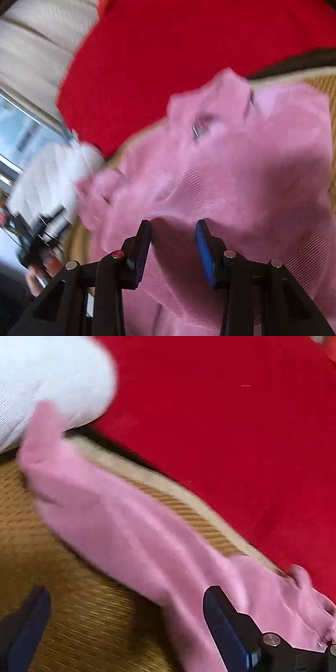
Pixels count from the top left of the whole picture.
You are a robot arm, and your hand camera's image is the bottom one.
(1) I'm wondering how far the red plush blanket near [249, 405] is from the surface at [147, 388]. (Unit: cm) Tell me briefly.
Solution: ~18.9 centimetres
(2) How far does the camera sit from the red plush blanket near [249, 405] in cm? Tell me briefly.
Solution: About 42.8 centimetres from the camera.
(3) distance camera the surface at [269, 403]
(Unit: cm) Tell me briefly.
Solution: Approximately 43.4 centimetres.
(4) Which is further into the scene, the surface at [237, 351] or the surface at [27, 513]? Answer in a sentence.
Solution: The surface at [237, 351] is further away.
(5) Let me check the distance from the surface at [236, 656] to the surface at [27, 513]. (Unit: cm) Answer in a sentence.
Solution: It comes to 20.2 centimetres.
